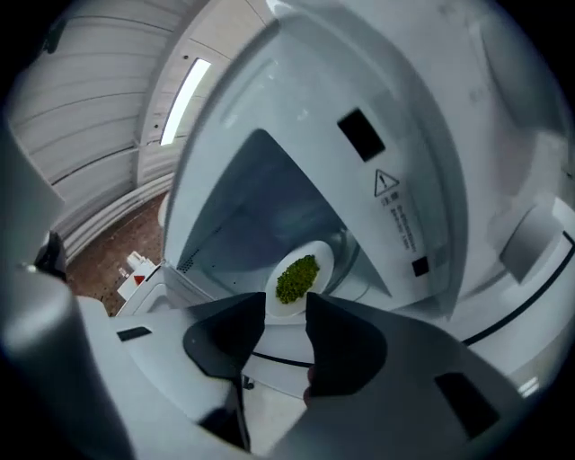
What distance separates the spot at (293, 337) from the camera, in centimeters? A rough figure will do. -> 21 centimeters
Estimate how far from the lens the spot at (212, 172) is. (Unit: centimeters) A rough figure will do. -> 10 centimeters
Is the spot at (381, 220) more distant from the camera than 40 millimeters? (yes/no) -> yes
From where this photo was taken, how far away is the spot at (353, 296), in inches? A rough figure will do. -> 6 inches
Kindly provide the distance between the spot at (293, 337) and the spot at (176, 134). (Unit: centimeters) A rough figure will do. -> 314 centimeters
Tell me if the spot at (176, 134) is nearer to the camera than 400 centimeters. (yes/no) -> yes
